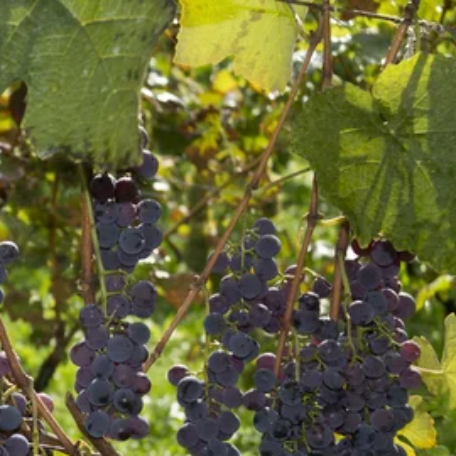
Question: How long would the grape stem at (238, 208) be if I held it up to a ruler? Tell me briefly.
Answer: About 0.24 m.

